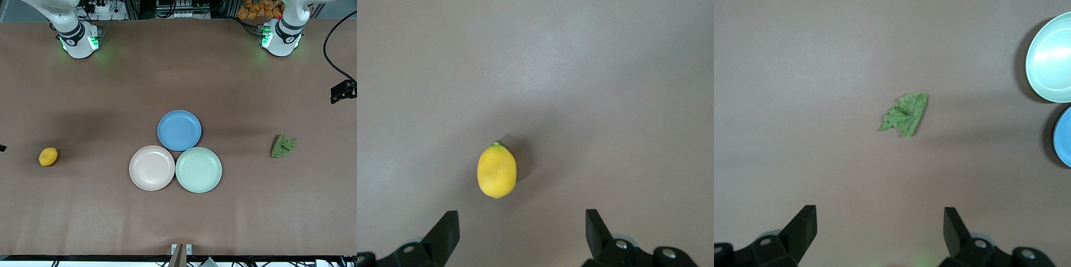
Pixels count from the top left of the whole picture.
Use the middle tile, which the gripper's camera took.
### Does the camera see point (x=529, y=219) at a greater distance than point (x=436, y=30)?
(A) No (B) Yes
B

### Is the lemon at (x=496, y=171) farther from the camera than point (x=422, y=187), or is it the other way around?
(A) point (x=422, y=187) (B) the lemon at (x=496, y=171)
A

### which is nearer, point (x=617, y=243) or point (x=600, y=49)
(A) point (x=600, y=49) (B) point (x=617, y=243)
B

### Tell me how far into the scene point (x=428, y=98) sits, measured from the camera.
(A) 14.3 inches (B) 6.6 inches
A

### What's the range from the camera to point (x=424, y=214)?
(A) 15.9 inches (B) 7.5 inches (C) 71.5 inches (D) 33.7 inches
A

